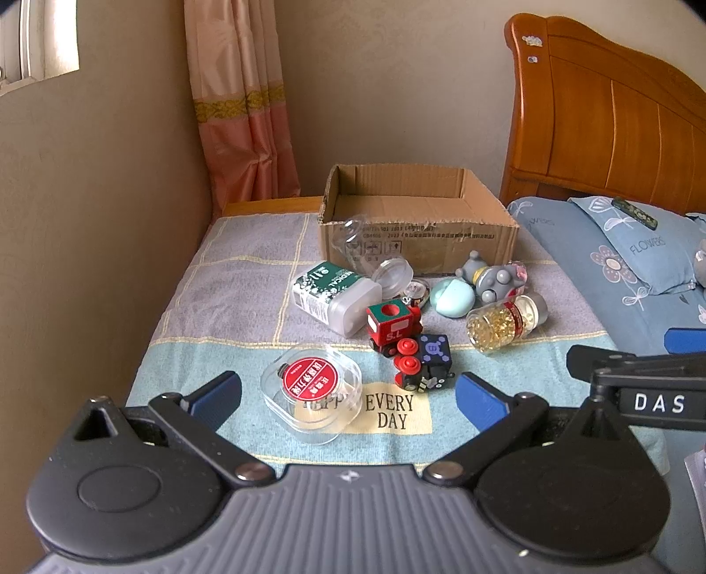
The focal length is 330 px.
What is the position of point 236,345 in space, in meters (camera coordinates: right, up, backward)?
(-0.119, -0.051, -0.330)

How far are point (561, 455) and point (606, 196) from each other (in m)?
1.164

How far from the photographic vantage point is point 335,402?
254mm

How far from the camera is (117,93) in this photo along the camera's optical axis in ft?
1.352

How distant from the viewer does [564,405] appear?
0.852 feet

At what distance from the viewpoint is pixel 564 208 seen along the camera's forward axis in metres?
0.807

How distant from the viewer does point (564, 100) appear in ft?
2.268

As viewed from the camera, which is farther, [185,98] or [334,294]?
[185,98]

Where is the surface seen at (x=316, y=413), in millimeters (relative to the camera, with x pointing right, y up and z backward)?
(-27, -96, -259)

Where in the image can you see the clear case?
(311, 393)

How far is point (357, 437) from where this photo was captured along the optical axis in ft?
0.832

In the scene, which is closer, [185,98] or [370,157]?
[185,98]

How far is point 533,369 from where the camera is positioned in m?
0.297

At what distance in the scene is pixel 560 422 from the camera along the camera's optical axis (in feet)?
0.265

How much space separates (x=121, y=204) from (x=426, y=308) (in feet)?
1.876

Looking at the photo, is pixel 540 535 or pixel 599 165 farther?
pixel 599 165

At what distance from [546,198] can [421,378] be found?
0.885 metres

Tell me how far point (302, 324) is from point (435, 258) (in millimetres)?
182
